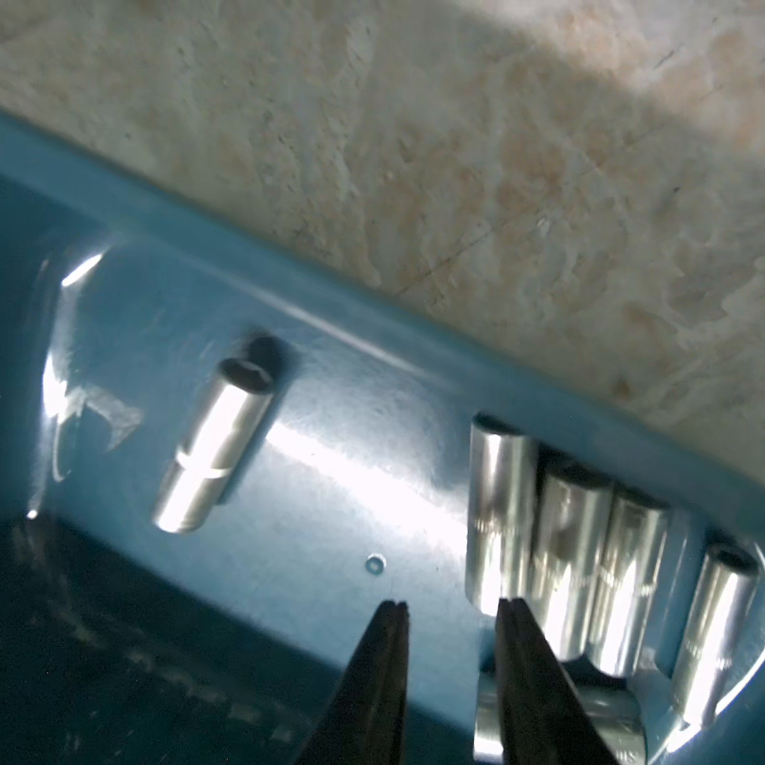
Suppose the outer socket seen at (227, 418) is dragged straight away from the silver socket seen at (627, 580). Which way does it move in the camera's view, left or right?

left

If you swept your eyes down from the top edge of the picture, which of the silver socket seen at (627, 580) or the outer socket seen at (227, 418) would you come to first?

the outer socket

Suppose the lens faces north horizontally: is the silver socket seen at (627, 580) more to the west or east of the image centre?

east

To approach the outer socket seen at (227, 418), should a gripper at the image's centre head right or left in the picture?

left

